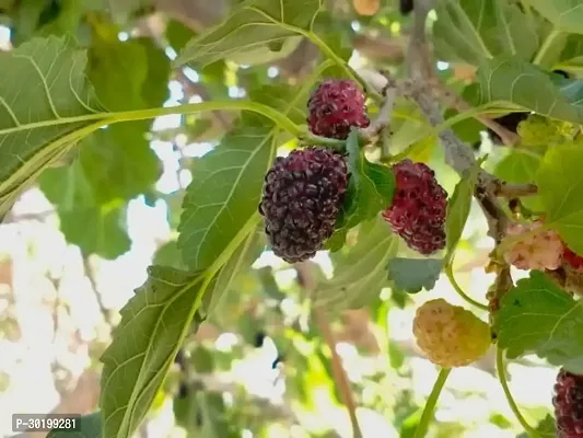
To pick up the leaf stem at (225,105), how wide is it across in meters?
0.002
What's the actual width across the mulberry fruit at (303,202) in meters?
0.015
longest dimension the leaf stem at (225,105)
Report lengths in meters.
0.051
